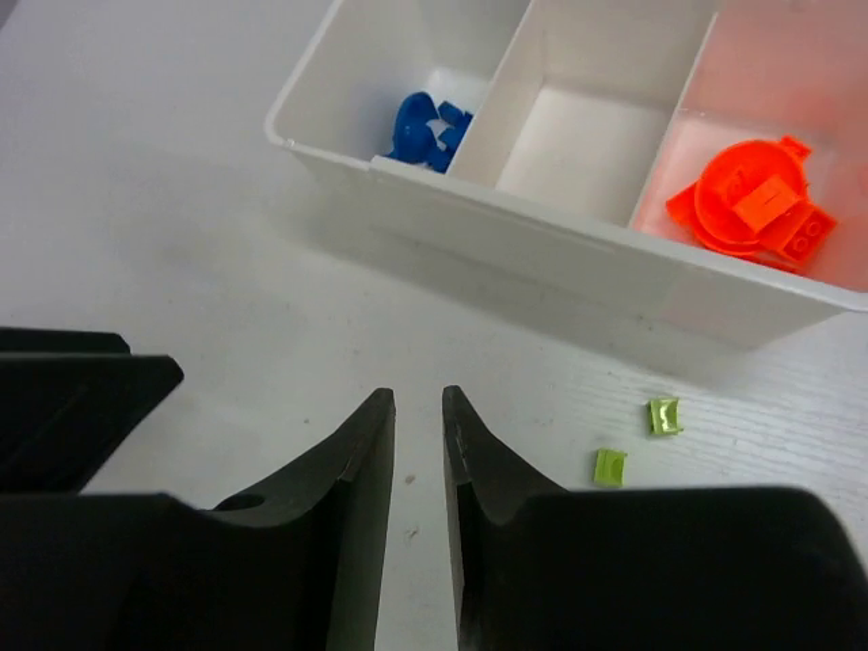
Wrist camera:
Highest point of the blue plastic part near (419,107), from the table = 4 cm
